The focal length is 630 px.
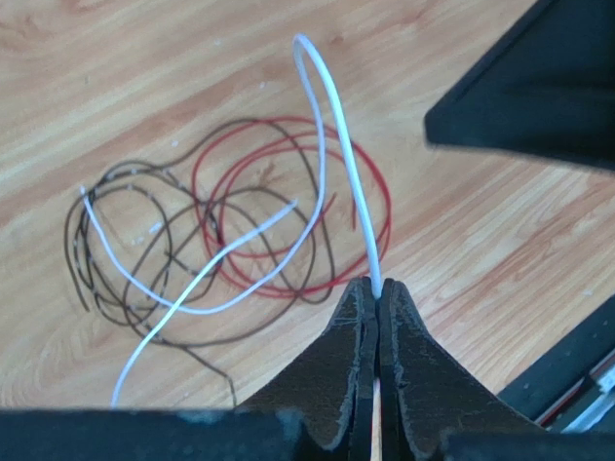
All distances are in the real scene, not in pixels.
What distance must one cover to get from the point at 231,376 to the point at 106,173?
14.3 cm

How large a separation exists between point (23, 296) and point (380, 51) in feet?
0.899

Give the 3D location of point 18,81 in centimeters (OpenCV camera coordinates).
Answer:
(-17.1, -8.9, 39.6)

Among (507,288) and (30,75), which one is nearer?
(30,75)

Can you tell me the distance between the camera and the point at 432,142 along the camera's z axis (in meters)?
0.224

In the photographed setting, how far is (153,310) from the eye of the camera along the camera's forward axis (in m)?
0.384

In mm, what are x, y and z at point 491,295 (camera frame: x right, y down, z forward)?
(127, 45, 423)

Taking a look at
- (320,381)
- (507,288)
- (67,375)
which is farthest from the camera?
(507,288)

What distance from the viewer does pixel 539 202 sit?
0.442 metres

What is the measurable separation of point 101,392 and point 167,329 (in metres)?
0.048

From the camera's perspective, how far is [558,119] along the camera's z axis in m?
0.195

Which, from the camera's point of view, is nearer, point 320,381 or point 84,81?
point 320,381

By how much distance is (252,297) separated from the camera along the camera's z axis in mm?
397

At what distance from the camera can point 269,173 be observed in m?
0.412

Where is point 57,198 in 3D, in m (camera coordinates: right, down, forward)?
(-0.145, -0.019, 0.388)

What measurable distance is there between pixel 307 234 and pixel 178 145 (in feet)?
0.319

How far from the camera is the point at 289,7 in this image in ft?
1.429

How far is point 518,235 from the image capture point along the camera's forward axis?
43.4 centimetres

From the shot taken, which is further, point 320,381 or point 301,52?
point 301,52

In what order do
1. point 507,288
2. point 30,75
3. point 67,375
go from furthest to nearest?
1. point 507,288
2. point 30,75
3. point 67,375

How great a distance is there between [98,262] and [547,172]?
1.014ft

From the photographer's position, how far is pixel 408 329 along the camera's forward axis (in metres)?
0.107

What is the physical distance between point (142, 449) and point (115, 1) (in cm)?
42.8
